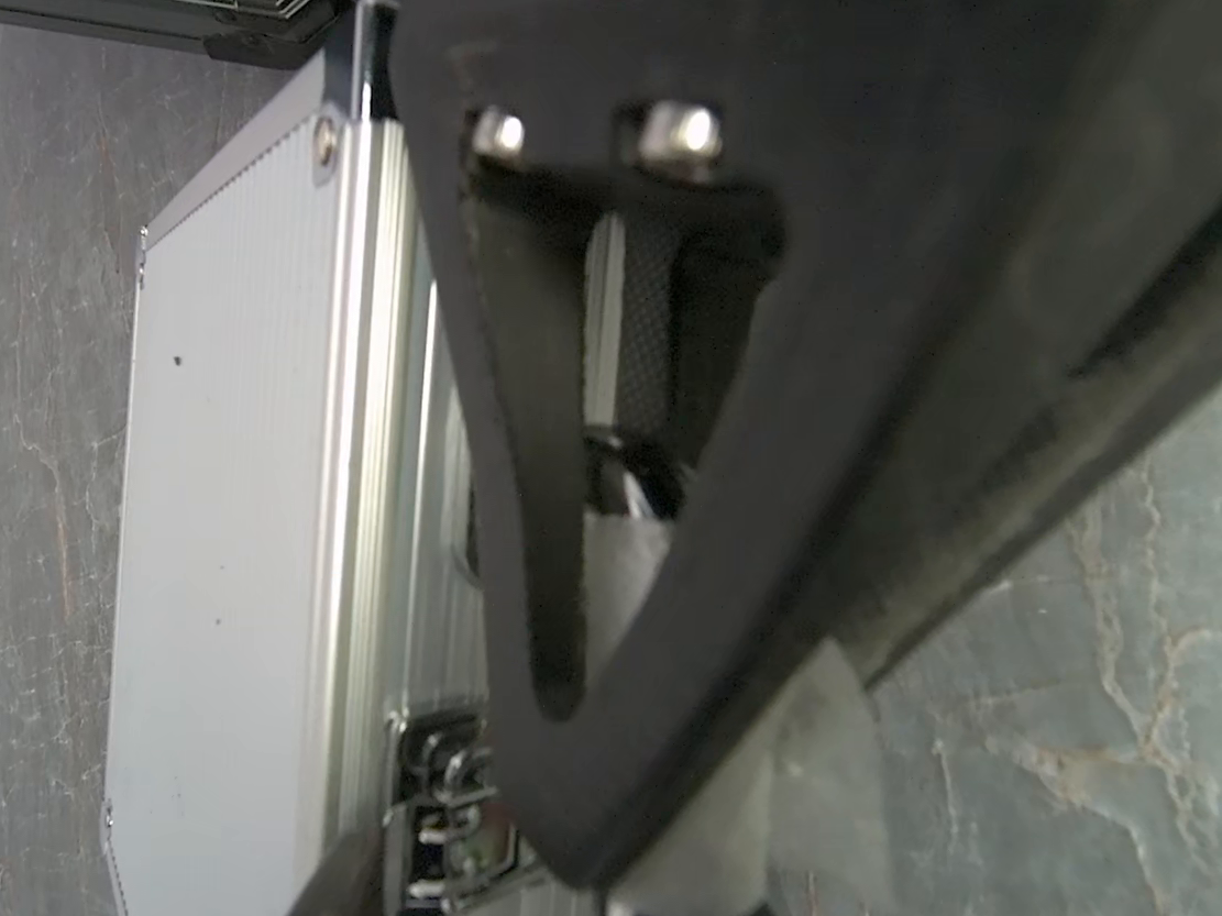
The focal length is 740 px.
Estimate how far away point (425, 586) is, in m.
0.09
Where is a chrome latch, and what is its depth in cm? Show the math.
Location: (454, 847)
Edge pixels: (398, 720), (467, 907)
Size in the image = √((467 - 398)² + (907 - 720)²) = 199 px
True size ≈ 2.5 cm
Depth = focal length · true size / size in the image = 740 · 2.5 / 199 = 9.3 cm
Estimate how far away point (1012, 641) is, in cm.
17.3
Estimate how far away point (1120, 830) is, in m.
0.16
